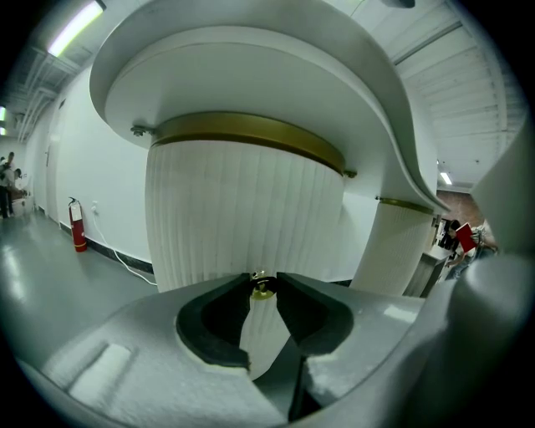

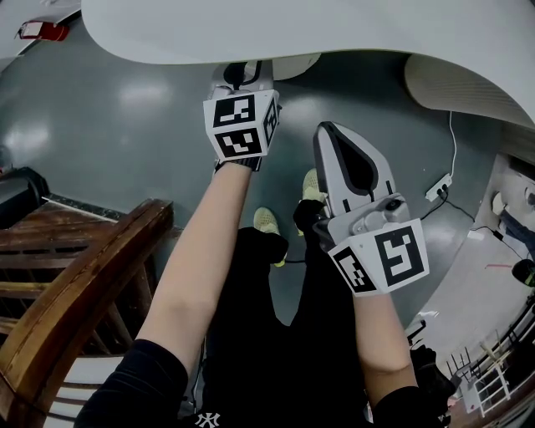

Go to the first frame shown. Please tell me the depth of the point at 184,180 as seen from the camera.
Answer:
3.3 inches.
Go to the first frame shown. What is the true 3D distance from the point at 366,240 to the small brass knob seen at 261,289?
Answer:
42.1 inches.
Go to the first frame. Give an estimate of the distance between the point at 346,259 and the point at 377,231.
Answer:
17.4 inches.
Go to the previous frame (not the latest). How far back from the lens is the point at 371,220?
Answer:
31.3 inches.
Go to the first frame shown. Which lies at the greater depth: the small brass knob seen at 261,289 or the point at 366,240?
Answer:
The point at 366,240.
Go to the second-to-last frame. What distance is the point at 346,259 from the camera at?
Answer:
32.4 inches.
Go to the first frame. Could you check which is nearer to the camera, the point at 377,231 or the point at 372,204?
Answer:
The point at 377,231.
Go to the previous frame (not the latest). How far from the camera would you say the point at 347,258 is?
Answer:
32.4 inches.
